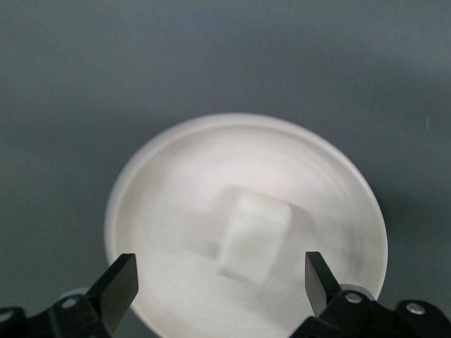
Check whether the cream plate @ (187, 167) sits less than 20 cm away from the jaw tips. Yes
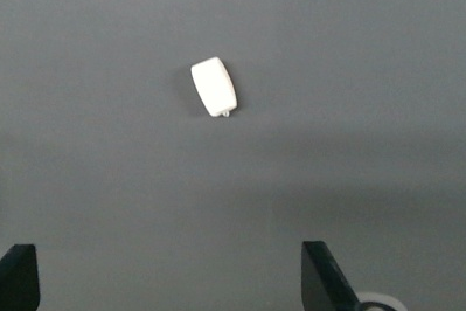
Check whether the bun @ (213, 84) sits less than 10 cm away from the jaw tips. No
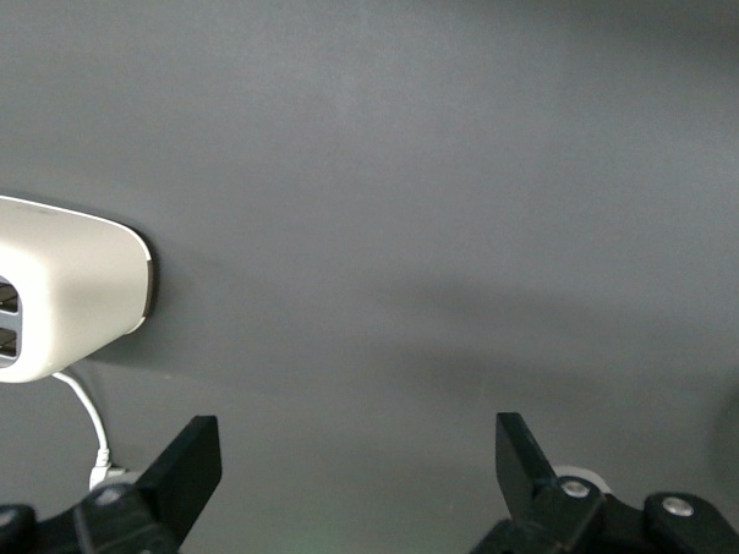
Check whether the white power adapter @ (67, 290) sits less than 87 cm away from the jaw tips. Yes
